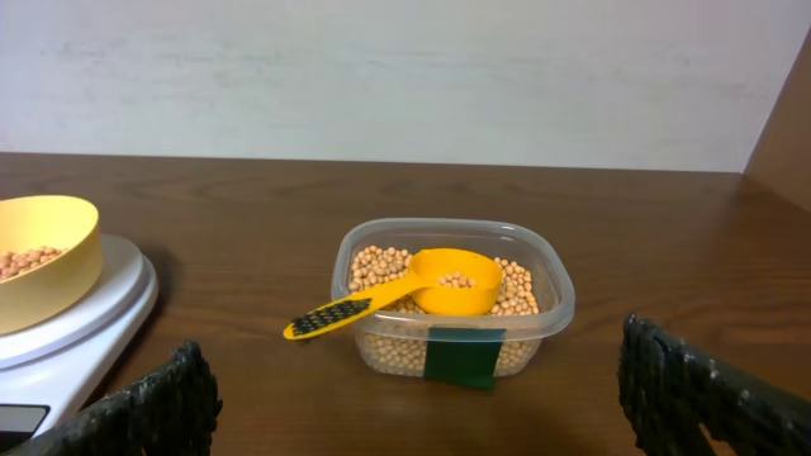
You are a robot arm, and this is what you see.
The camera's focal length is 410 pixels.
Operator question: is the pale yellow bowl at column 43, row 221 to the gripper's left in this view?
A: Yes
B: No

A

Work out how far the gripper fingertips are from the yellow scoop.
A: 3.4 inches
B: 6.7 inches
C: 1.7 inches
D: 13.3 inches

B

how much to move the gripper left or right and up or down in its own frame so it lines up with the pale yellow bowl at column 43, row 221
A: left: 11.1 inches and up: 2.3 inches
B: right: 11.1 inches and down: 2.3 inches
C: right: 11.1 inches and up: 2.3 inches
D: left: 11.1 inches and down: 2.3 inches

D

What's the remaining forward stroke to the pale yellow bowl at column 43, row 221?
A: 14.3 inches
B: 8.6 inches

B

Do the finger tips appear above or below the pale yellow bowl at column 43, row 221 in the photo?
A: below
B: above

A

